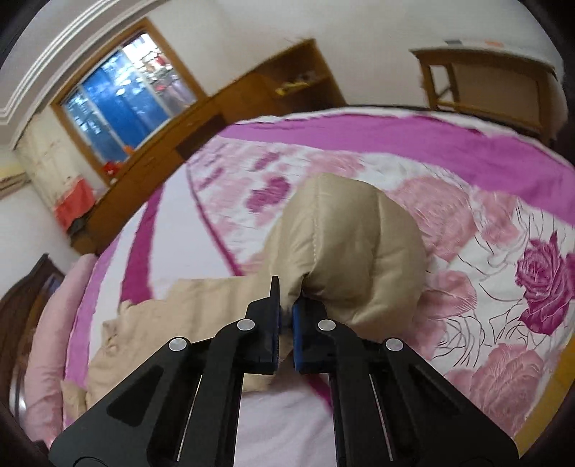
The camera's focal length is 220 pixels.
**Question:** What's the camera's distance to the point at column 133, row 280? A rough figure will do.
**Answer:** about 54 centimeters

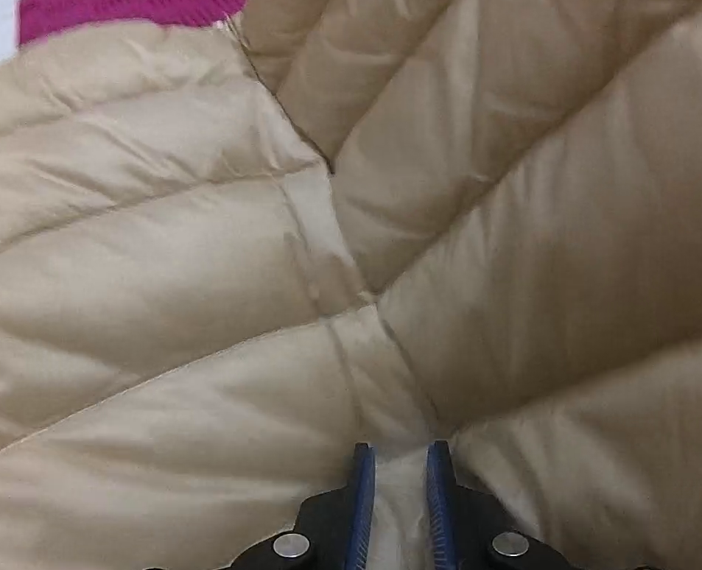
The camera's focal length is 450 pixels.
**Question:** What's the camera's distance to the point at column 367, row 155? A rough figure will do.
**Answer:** about 13 centimeters

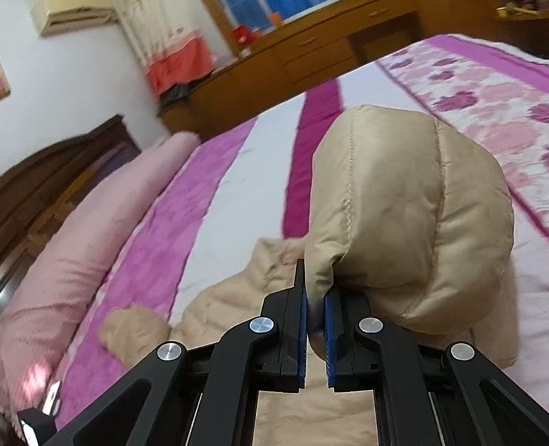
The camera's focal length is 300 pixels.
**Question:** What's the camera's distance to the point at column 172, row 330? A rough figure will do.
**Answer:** about 52 centimeters

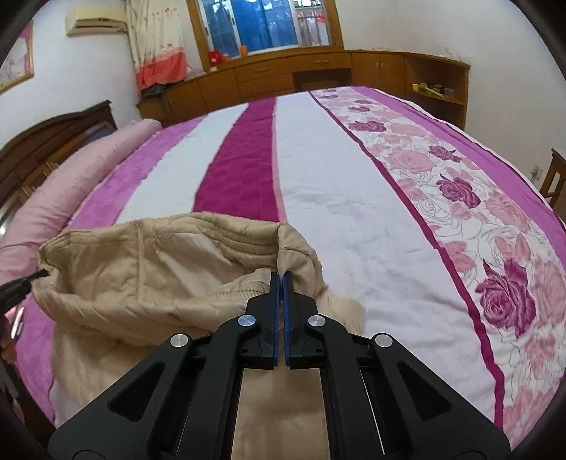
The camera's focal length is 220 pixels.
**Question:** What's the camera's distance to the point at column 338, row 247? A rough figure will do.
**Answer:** about 28 centimeters

